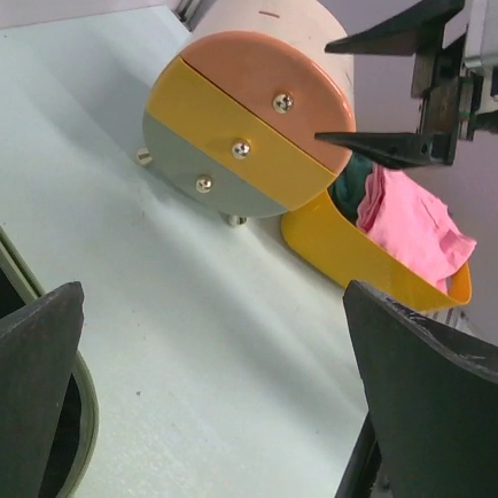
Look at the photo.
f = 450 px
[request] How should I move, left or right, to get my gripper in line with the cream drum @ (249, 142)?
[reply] Right.
